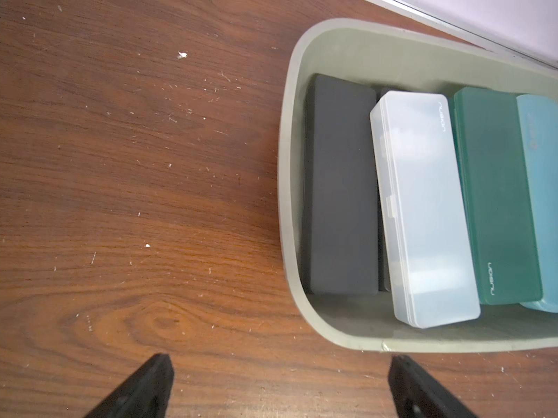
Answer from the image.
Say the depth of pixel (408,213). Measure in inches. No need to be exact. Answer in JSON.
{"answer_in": 8}
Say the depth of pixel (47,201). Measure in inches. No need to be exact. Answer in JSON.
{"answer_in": 8}
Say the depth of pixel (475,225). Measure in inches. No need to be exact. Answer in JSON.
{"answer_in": 9}
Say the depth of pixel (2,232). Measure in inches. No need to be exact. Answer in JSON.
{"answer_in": 7}
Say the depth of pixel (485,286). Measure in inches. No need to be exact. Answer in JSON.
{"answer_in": 8}
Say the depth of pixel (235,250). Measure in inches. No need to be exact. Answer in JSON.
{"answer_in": 9}
